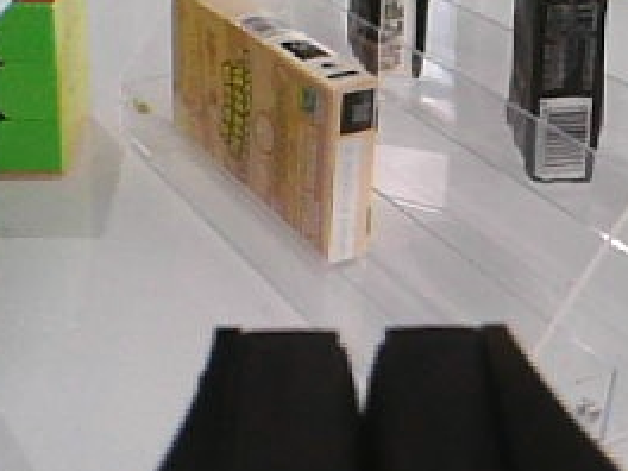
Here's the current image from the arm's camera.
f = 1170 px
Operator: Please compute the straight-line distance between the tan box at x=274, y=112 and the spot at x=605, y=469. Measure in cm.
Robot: Around 42.8 cm.
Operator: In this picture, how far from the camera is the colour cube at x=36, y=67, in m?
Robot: Close to 0.546 m.
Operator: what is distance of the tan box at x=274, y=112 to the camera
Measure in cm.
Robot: Somewhere near 51.2 cm.
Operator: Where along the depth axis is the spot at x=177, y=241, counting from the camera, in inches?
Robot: Its depth is about 20.9 in.
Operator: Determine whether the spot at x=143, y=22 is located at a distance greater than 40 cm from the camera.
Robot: yes
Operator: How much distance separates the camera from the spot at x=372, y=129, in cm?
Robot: Somewhere near 48.4 cm.
